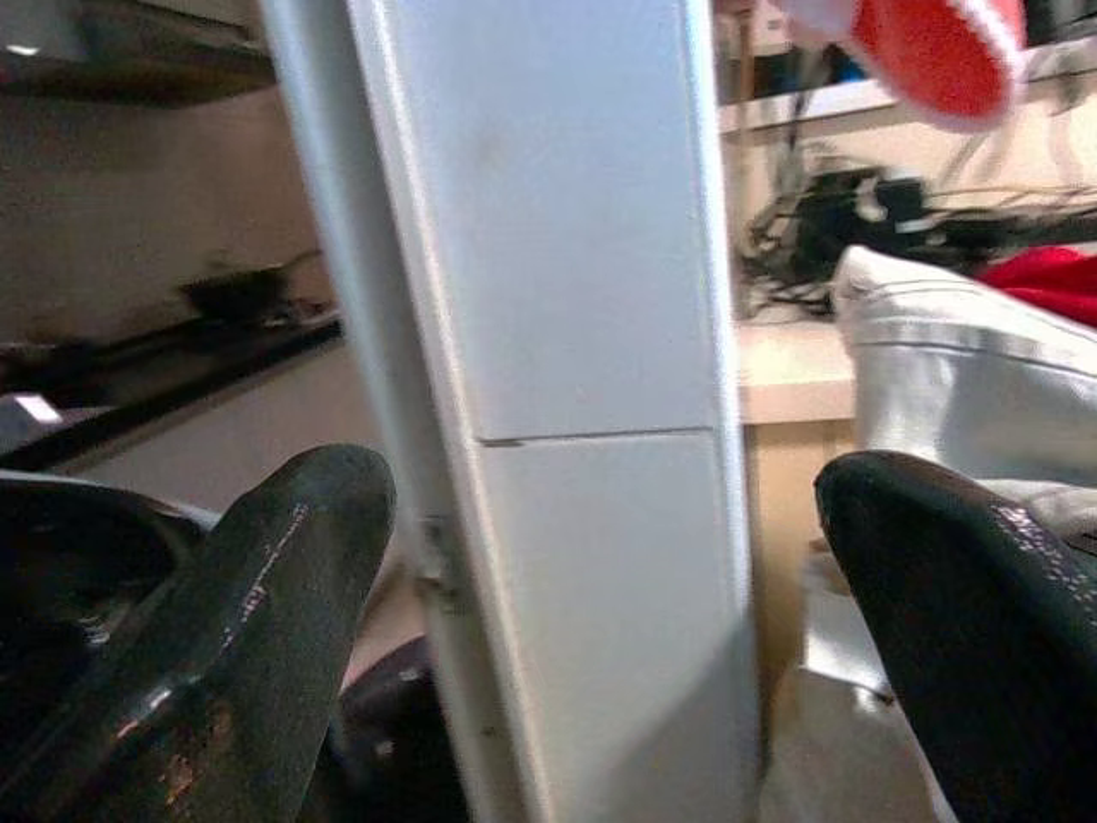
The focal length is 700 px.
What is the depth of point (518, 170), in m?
0.294
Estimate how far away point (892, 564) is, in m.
0.084
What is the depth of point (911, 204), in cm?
79.1
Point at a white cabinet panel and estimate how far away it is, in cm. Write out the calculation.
Pixel: (551, 258)
Opposite edges: (379, 421), (738, 393)
Size in pixels = √((738 − 379)² + (421 − 393)²) = 360 px
Physical size ≈ 16.9 cm
Distance from the camera = focal length × physical size / size in pixels = 700 × 16.9 / 360 = 32.9 cm
